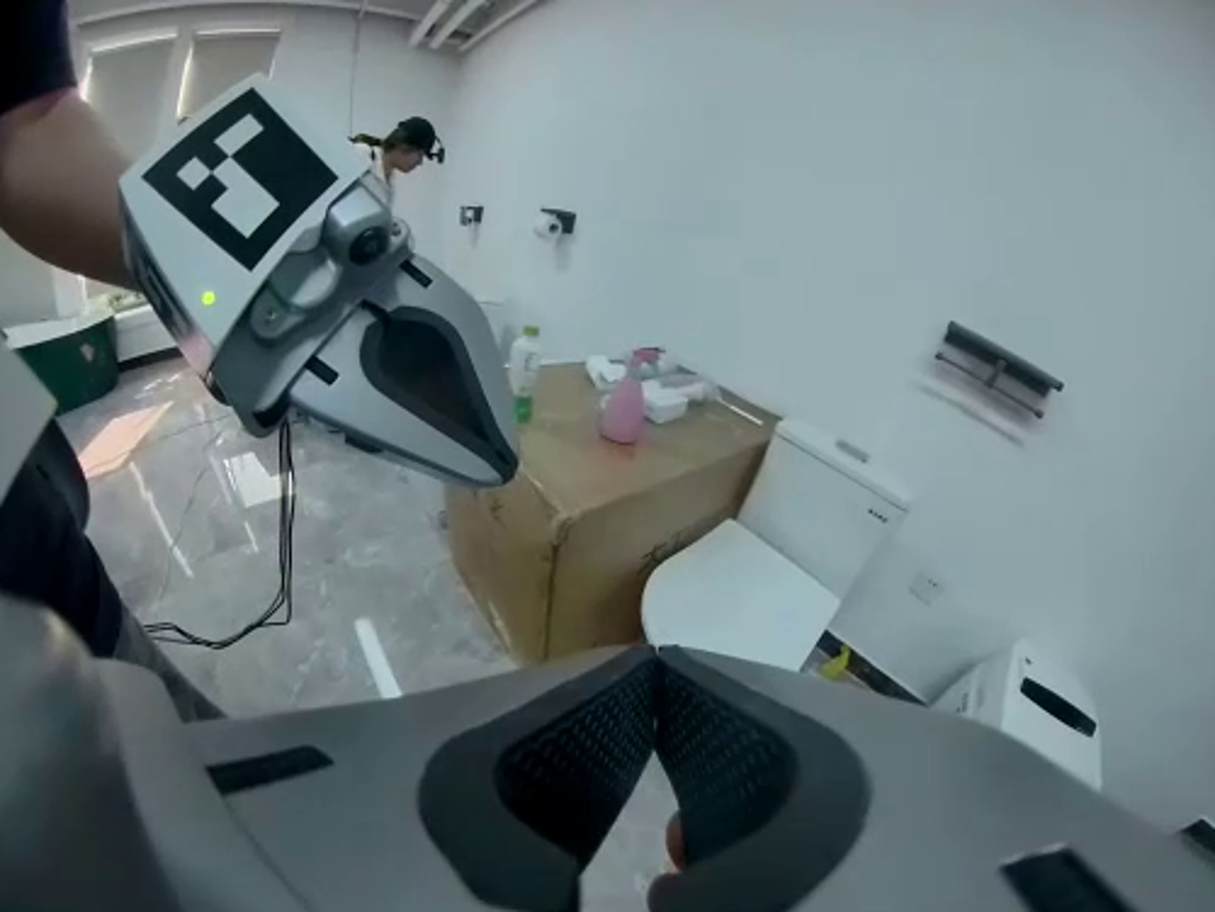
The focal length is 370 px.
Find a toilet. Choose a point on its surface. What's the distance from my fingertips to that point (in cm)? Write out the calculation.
Where the fingertips would meet: pixel (636, 642), depth ≈ 10.7 cm
Toilet: pixel (756, 589), depth ≈ 80.7 cm
Ahead = object depth − fingertip depth = 80.7 − 10.7 = 70.0 cm
Right of the fingertips ≈ 23.2 cm
Down from the fingertips ≈ 22.3 cm
Straight-line distance = √(ahead² + right² + down²) = √(70.0² + 23.2² + 22.3²) = 77.0 cm
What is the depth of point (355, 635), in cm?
82.2
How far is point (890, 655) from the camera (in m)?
1.029
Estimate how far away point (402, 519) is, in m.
1.204
